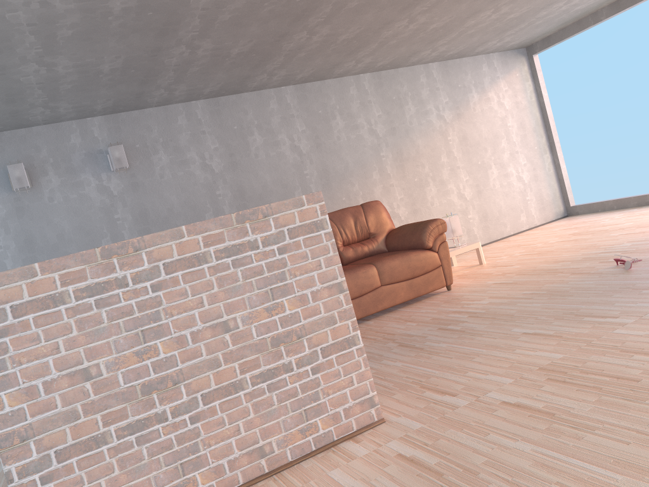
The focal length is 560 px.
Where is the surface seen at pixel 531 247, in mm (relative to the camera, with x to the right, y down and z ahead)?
(2278, 45, 6188)

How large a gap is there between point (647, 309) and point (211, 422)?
7.78 ft

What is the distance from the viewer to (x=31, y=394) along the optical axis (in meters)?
1.93

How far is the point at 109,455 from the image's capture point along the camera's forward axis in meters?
2.01

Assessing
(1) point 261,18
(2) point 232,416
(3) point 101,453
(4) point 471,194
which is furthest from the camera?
(4) point 471,194

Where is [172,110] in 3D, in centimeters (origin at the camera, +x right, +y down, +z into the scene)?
(-158, -138, 583)

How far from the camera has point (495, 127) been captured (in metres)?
7.63

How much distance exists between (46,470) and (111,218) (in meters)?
3.90

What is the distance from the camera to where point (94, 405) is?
78.9 inches

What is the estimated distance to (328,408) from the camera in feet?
7.81

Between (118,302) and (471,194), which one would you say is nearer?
(118,302)

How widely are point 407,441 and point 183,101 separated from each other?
4625 millimetres

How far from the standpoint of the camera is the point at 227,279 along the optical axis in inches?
88.0

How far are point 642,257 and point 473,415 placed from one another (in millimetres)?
2728

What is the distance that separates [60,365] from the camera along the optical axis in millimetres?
1969

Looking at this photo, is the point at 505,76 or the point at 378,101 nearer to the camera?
the point at 378,101

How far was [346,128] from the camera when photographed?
6.67m

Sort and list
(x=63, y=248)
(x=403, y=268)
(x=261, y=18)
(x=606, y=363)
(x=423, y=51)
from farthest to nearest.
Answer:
(x=423, y=51) → (x=63, y=248) → (x=403, y=268) → (x=261, y=18) → (x=606, y=363)

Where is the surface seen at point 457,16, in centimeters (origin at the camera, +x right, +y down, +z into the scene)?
(130, -221, 549)

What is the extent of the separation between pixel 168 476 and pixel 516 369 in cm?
163

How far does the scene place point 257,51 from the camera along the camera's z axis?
4882 millimetres

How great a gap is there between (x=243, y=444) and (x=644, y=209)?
245 inches

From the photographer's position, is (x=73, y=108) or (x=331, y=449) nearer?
(x=331, y=449)
